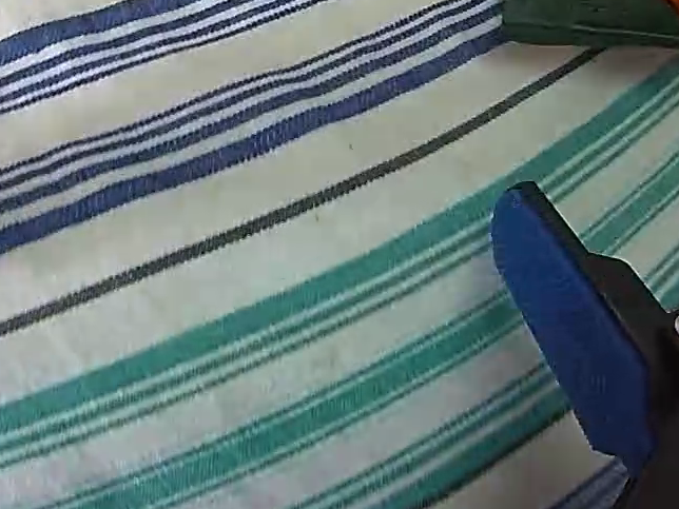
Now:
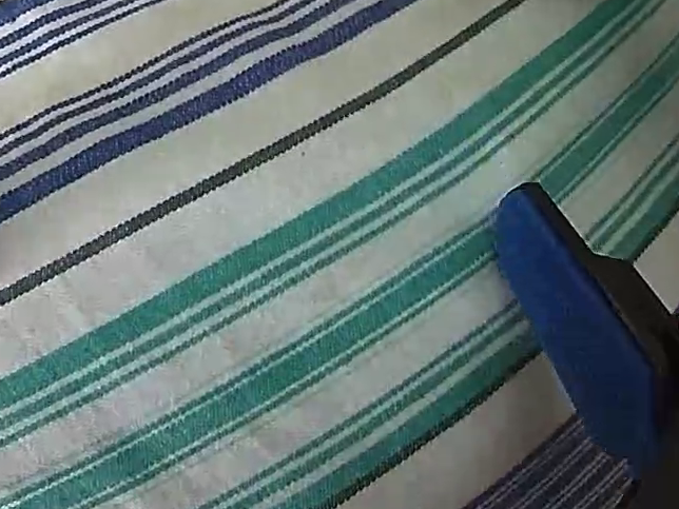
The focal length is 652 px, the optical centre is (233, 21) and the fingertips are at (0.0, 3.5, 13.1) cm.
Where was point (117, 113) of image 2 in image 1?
[133, 157]
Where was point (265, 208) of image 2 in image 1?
[274, 268]
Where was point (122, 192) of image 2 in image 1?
[130, 237]
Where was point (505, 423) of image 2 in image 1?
[489, 505]
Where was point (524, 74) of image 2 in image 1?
[548, 156]
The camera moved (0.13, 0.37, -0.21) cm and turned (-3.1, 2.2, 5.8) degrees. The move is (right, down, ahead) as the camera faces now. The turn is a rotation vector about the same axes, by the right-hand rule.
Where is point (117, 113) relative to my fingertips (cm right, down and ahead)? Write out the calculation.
In image 1: (133, 157)
Lens distortion: too large to triangulate
Depth ≈ 12.5 cm
Right of the camera = (x - centre x) × depth / focal length = (117 - 233) × 12.5 / 652 = -2.2 cm
Down from the camera = (y - centre y) × depth / focal length = (113 - 21) × 12.5 / 652 = 1.8 cm
Offset = (right, down, depth) - fingertips = (-2.2, 1.8, 12.5) - (0.0, 3.5, 13.1) = (-2.2, -1.7, -0.6) cm
Would closing now pinch that exact spot? maybe
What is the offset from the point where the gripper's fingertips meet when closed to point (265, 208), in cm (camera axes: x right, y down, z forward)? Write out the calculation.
In image 1: (274, 268)
Lens distortion: too large to triangulate
Depth ≈ 11.5 cm
Right of the camera = (x - centre x) × depth / focal length = (265 - 233) × 11.5 / 652 = 0.6 cm
Down from the camera = (y - centre y) × depth / focal length = (208 - 21) × 11.5 / 652 = 3.3 cm
Offset = (right, down, depth) - fingertips = (0.6, 3.3, 11.5) - (0.0, 3.5, 13.1) = (0.6, -0.2, -1.6) cm
Would closing now pinch that exact spot? yes
